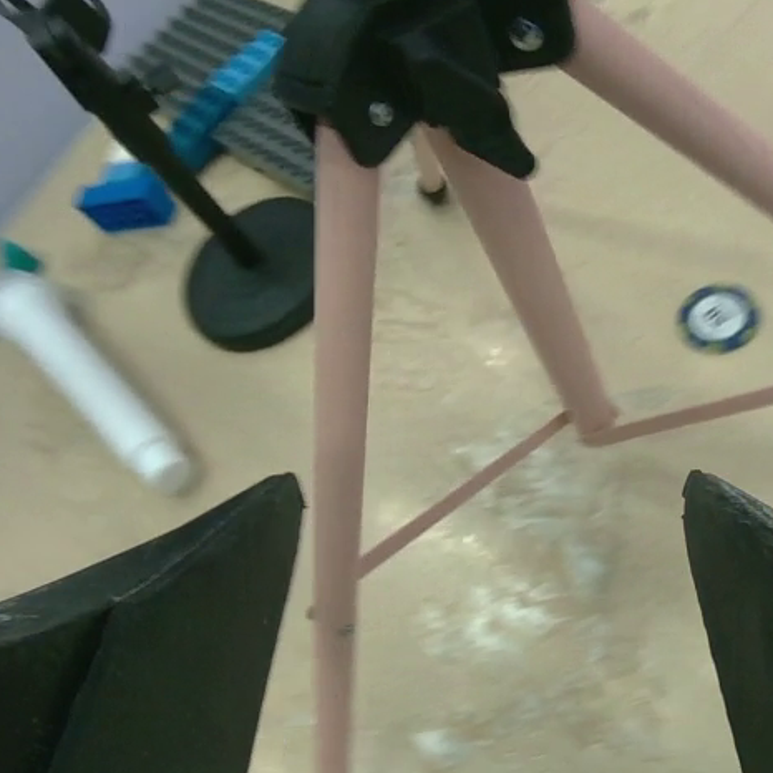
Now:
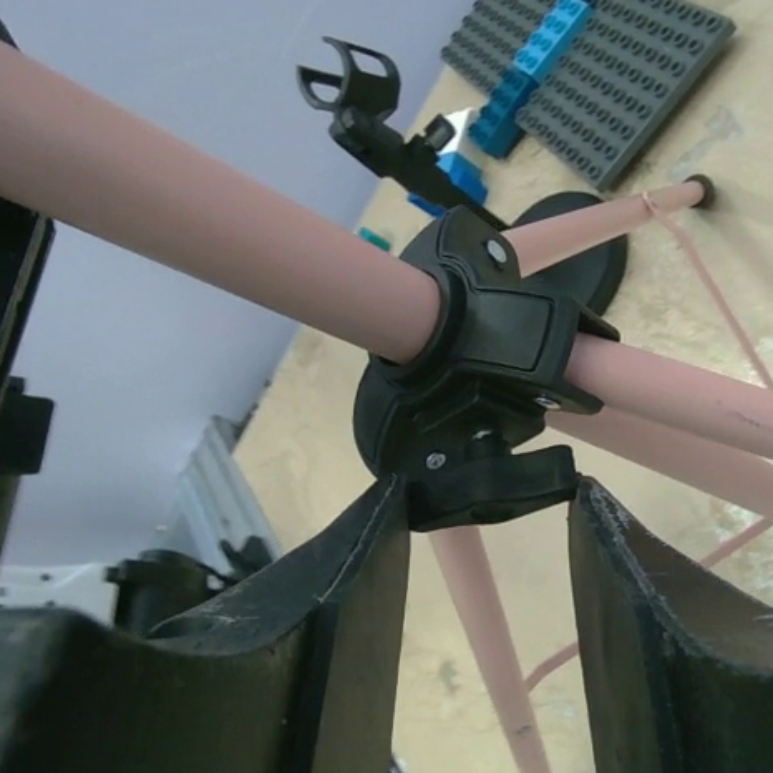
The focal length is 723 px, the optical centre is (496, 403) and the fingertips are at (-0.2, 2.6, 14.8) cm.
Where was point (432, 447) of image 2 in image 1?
[376, 93]
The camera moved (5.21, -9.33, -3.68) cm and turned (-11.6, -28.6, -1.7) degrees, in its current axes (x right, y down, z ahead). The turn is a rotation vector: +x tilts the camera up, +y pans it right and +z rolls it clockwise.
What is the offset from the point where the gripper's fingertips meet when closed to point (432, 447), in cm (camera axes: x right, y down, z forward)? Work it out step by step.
Same point in image 1: (376, 93)
Lens distortion: small
With the camera's turn undone = (376, 93) rotated by (11.6, 28.6, 1.7) degrees = (771, -122)
Parallax in y = -122 - 447 = -569 px
Pixels from centre = -122 - 403 = -525 px
Depth = (focal length * move down - pixels from centre * move ahead) / parallax = (723 * (-9.33) - (-525) * (-3.68)) / (-569) = (-6745.59 - 1932) / (-569) = -8677.59 / (-569) = 15.3 cm
Right of the camera = (x - centre x) * depth / focal length = (432 - 496) * 15.3 / 723 = -1.4 cm
Down from the camera = (y - centre y) * depth / focal length = (447 - 403) * 15.3 / 723 = 0.9 cm
Offset = (right, down, depth) - fingertips = (-1.4, 0.9, 15.3) - (-0.2, 2.6, 14.8) = (-1.2, -1.7, 0.5) cm
Between the fingers? no
